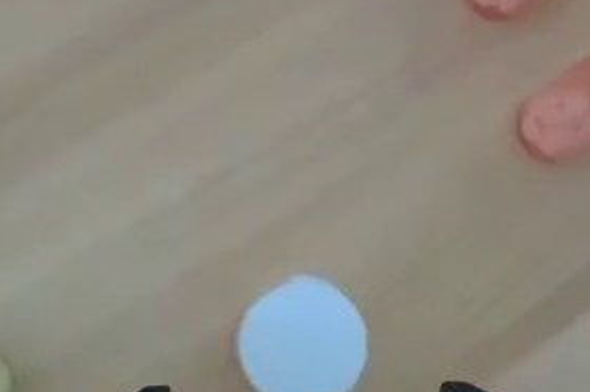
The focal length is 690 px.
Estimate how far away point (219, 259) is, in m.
0.199
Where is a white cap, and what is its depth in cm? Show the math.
Position in the image: (302, 342)
Opposite edges: (248, 382), (358, 309)
Size in pixels = √((358 - 248)² + (382 - 309)²) = 132 px
Real size ≈ 2.6 cm
Depth = focal length × real size / size in pixels = 690 × 2.6 / 132 = 13.6 cm
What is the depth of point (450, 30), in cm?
20.9
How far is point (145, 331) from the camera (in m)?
0.196
